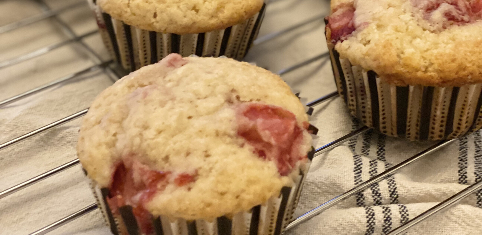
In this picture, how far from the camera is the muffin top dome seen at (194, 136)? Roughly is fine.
Roughly 202 mm from the viewpoint.

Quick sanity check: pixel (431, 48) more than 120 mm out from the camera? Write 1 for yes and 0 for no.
1

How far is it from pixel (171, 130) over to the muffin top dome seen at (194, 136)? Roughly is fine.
I'd say 8 mm.

